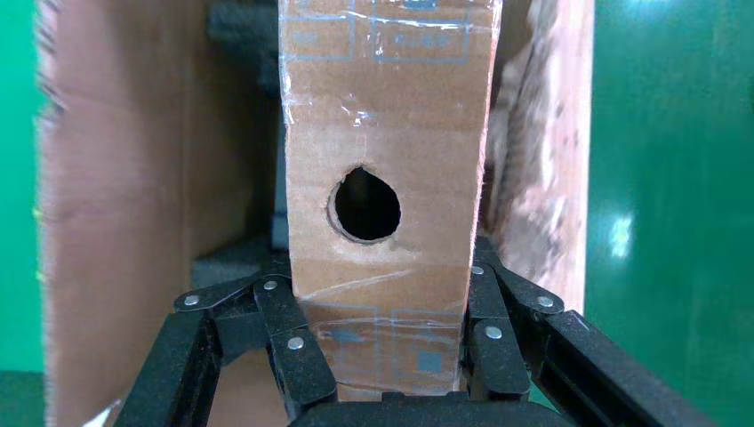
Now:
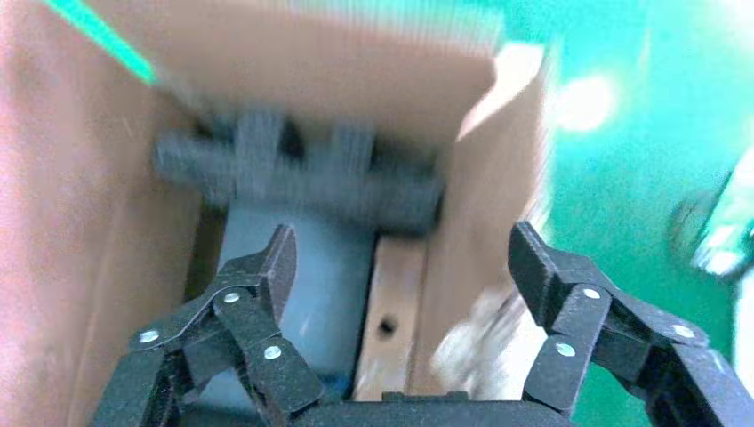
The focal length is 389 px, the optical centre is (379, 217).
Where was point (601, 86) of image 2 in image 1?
out of view
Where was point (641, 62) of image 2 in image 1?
out of view
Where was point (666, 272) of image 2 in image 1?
[710, 135]
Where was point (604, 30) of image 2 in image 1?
out of view
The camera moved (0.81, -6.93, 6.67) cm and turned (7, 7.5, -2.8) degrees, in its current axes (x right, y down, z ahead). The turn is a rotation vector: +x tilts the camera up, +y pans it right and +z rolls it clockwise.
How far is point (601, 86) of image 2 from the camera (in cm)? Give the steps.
In image 1: out of view, so can't triangulate
Depth by eye ≈ 36.4 cm
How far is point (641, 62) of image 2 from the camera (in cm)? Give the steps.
In image 1: out of view, so can't triangulate
Depth by eye ≈ 36.6 cm
